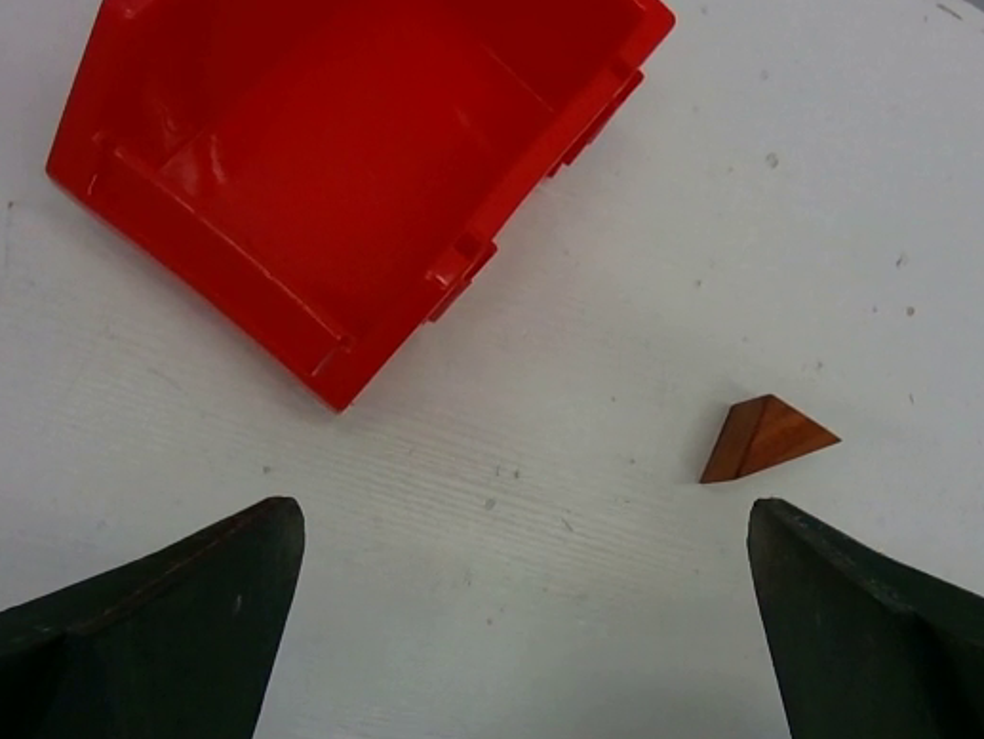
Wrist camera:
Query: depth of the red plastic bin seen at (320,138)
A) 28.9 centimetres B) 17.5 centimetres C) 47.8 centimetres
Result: A
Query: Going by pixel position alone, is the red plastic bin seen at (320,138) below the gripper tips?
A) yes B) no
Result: B
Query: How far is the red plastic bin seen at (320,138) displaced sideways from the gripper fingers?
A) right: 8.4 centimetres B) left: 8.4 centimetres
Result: B
